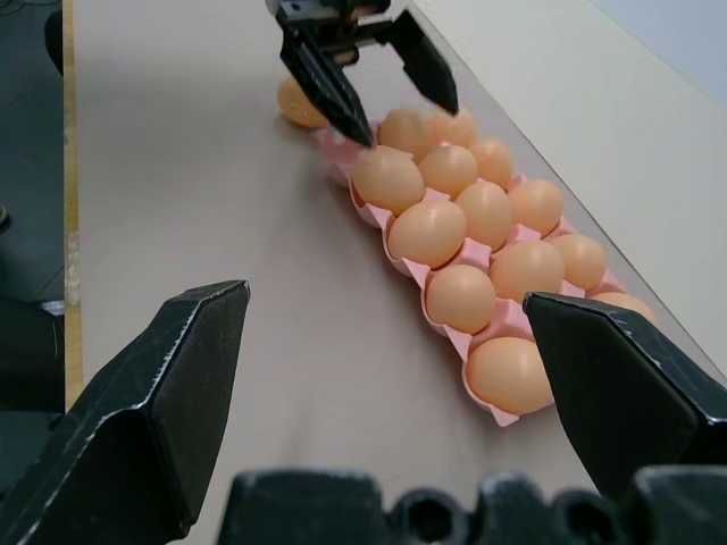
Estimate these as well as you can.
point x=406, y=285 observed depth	28.6 centimeters
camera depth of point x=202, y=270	25.7 centimeters
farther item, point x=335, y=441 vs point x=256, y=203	point x=256, y=203
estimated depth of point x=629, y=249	36.0 centimeters
